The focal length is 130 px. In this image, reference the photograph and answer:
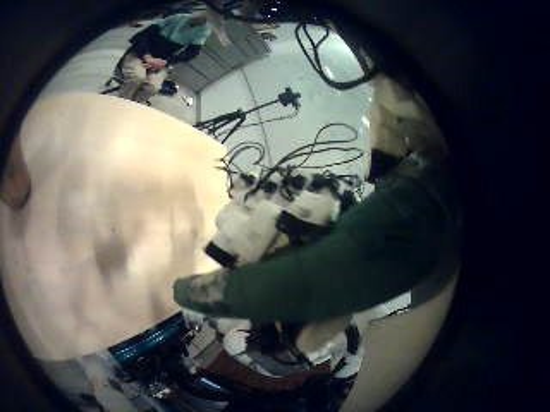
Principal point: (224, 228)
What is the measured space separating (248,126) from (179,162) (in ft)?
3.358

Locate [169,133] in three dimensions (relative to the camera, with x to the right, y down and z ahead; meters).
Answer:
(-0.228, -0.378, 0.405)

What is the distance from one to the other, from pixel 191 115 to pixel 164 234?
6.040 feet

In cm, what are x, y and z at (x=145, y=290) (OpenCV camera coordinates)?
(-23.8, 18.3, 31.1)

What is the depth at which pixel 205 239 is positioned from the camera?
54.9 cm

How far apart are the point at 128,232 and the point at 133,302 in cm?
19.8

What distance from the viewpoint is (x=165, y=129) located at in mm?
391

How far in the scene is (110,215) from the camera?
255 millimetres

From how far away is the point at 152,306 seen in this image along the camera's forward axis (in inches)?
12.52

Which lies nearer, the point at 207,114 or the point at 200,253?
the point at 200,253

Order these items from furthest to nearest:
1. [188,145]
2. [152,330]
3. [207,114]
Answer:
[207,114] > [188,145] > [152,330]

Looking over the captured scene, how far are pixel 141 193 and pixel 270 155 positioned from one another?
1063mm

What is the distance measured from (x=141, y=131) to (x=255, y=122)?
44.48 inches

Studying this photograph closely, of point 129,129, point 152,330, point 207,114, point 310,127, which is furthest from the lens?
point 207,114

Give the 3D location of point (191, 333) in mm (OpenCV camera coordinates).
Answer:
(-153, 459, 446)

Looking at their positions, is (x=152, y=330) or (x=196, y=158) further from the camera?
(x=196, y=158)

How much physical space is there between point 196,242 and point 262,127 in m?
1.191

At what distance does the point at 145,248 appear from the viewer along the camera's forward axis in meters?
0.331

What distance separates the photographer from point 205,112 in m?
1.312

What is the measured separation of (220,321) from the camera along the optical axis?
0.369 m

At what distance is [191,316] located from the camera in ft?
1.458

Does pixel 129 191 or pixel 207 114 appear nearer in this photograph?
pixel 129 191

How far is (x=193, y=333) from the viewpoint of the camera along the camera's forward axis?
1.460ft
